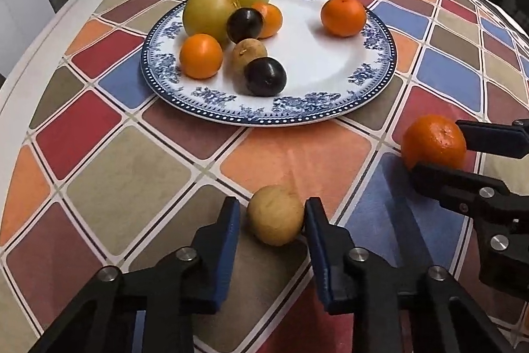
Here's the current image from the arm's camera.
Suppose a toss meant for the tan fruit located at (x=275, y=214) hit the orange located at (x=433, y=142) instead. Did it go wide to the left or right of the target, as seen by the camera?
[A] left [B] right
B

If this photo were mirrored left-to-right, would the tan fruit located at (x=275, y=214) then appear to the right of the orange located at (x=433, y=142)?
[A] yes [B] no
A

